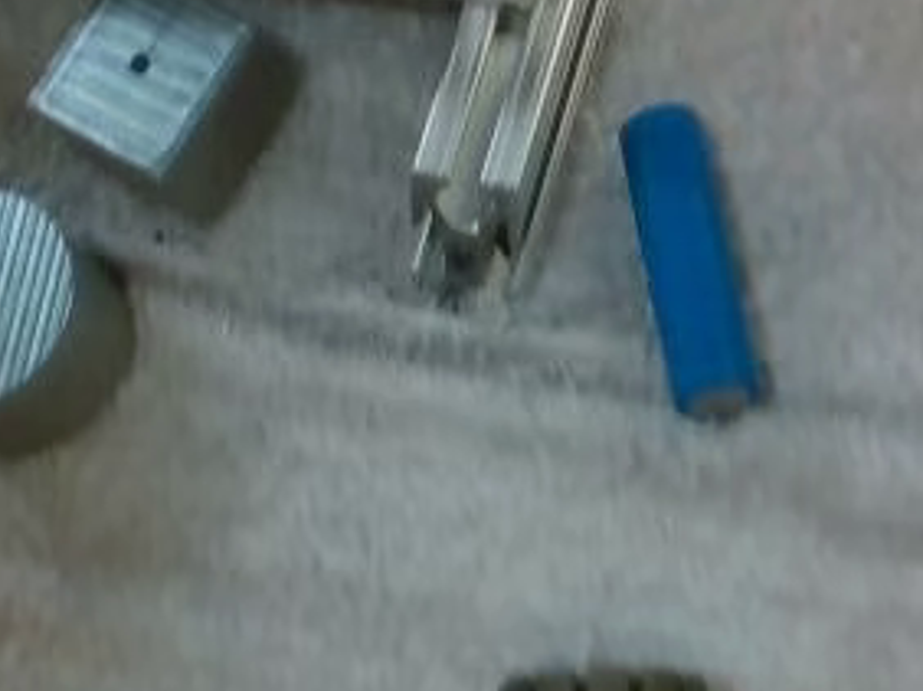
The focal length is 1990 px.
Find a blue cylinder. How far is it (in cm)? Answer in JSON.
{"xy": [692, 280], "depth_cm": 40.1}
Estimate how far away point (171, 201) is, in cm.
44.1
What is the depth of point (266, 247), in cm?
44.8
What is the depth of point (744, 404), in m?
0.400
